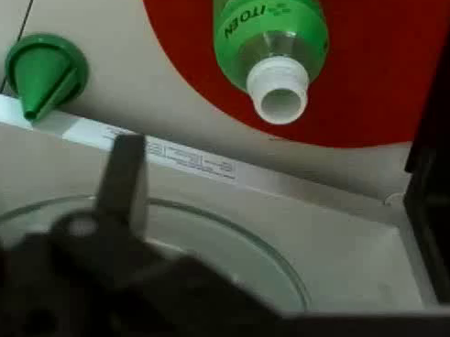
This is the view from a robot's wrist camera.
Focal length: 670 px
Trimming the picture from its right side, which would disappear sooner: the green vessel near (268, 15) or the green cone near (44, 58)?
the green vessel

To line the green vessel near (268, 15) up vertically with the green cone near (44, 58) in the picture, must the green vessel near (268, 15) slide to the right?
no

Which of the green vessel near (268, 15) or the green cone near (44, 58) could a straight wire from the camera reach using the shorter length?
the green vessel

With equal real widths, which would appear wider in the image: the green vessel near (268, 15) or the green cone near (44, 58)?
the green vessel

